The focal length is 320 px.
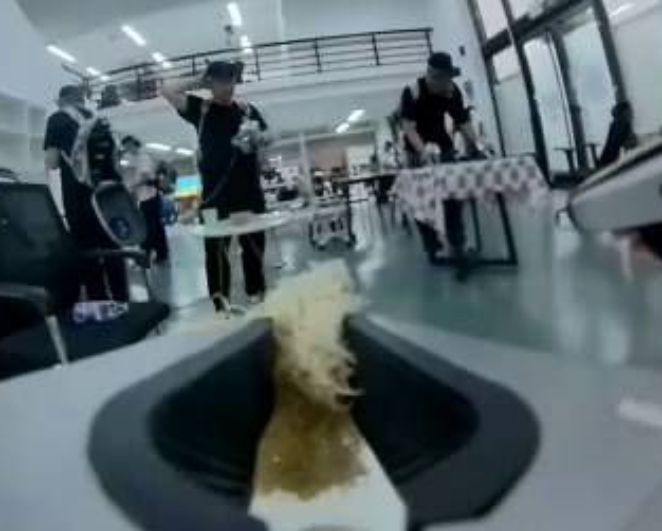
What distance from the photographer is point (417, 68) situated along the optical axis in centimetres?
553.4

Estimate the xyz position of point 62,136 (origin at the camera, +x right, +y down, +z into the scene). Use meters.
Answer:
(-1.627, -0.670, 1.428)

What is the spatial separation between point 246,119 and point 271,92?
14.770ft

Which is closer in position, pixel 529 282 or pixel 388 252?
pixel 529 282

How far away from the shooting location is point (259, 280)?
7.363ft

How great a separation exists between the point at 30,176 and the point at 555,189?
677.0 cm

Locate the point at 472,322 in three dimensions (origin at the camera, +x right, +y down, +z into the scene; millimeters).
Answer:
(755, 331, 1739)

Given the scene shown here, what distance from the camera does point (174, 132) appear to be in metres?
5.43

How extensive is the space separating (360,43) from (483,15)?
2505 millimetres

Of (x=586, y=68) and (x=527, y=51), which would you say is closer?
(x=586, y=68)

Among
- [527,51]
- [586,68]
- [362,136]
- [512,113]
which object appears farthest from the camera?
[362,136]

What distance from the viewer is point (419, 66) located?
18.129 feet

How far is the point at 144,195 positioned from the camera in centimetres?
348.7

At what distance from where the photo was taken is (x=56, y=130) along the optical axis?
140.9 cm

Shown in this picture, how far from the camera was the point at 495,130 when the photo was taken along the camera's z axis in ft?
17.06

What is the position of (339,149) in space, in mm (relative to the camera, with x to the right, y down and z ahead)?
(217, -2477, 6570)

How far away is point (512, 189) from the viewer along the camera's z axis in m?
1.95

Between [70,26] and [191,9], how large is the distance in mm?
2964

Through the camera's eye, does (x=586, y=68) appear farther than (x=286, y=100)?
No

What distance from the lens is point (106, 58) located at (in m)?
5.45

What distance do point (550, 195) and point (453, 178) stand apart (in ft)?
11.77

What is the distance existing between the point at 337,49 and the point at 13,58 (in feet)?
18.48

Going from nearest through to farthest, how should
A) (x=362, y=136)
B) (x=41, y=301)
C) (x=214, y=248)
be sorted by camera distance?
(x=41, y=301) < (x=214, y=248) < (x=362, y=136)
